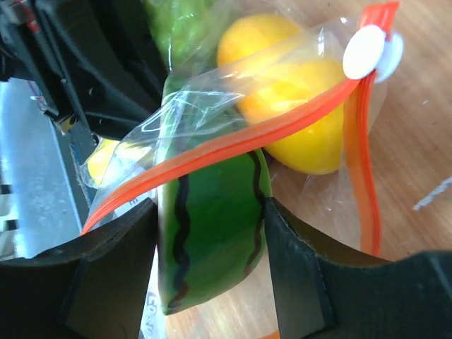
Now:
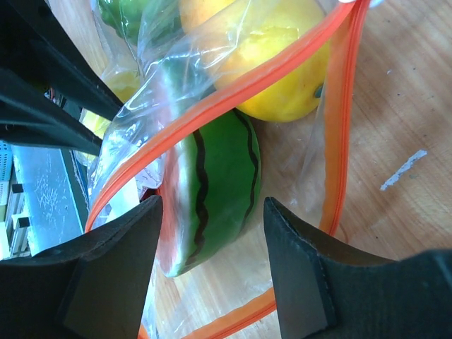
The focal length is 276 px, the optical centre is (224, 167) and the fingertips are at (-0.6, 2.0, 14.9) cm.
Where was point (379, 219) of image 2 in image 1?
[411, 237]
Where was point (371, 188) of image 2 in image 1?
[404, 209]
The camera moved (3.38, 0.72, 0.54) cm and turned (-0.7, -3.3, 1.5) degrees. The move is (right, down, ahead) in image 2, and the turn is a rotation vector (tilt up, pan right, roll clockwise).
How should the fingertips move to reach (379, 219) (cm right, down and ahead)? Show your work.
In image 1: (411, 237)
Lens distortion: small
Without the rotation = (411, 237) rotated by (0.7, 3.3, -1.5) degrees = (436, 231)
Parallax in x = 436 - 379 = 57 px
Pixels from centre = 436 - 224 = 212 px
Depth = (focal length * move right - pixels from centre * move ahead) / parallax = (276 * 3.38 - 212 * 0.54) / 57 = (932.88 - 114.48) / 57 = 818.4 / 57 = 14.4 cm
Right of the camera = (x - centre x) * depth / focal length = (379 - 224) * 14.4 / 276 = 8.1 cm
Down from the camera = (y - centre y) * depth / focal length = (219 - 167) * 14.4 / 276 = 2.7 cm
Offset = (right, down, depth) - fingertips = (8.1, 2.7, 14.4) - (-0.6, 2.0, 14.9) = (8.7, 0.7, -0.5) cm
If I closed now, would that point be between the fingertips? no
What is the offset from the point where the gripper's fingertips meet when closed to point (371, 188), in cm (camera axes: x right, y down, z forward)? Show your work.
In image 1: (404, 209)
Lens distortion: small
Without the rotation = (404, 209) rotated by (0.7, 3.3, -1.5) degrees = (428, 202)
Parallax in x = 428 - 371 = 57 px
Pixels from centre = 428 - 224 = 204 px
Depth = (focal length * move right - pixels from centre * move ahead) / parallax = (276 * 3.38 - 204 * 0.54) / 57 = (932.88 - 110.16) / 57 = 822.72 / 57 = 14.4 cm
Right of the camera = (x - centre x) * depth / focal length = (371 - 224) * 14.4 / 276 = 7.7 cm
Down from the camera = (y - centre y) * depth / focal length = (188 - 167) * 14.4 / 276 = 1.1 cm
Offset = (right, down, depth) - fingertips = (7.7, 1.1, 14.4) - (-0.6, 2.0, 14.9) = (8.3, -0.9, -0.5) cm
If I closed now, would that point be between the fingertips? no
